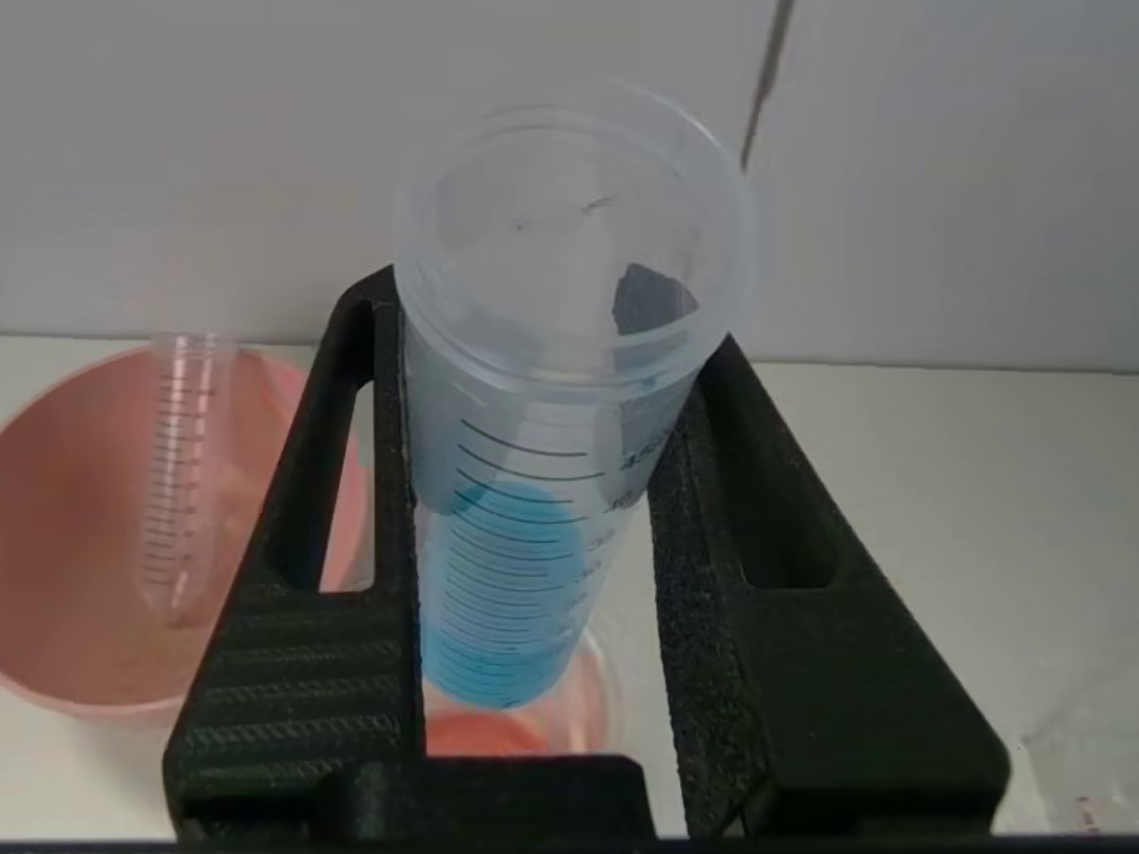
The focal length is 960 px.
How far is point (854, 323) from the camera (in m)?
0.442
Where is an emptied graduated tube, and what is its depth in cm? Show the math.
Pixel: (179, 530)
Opposite edges: (174, 624), (195, 333)
Apparent size = √((195 - 174)² + (624 - 333)²) = 292 px
True size ≈ 11.7 cm
Distance = focal length · true size / apparent size = 960 · 11.7 / 292 = 38.5 cm
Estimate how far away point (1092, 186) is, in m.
0.375
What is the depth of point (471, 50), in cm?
34.8
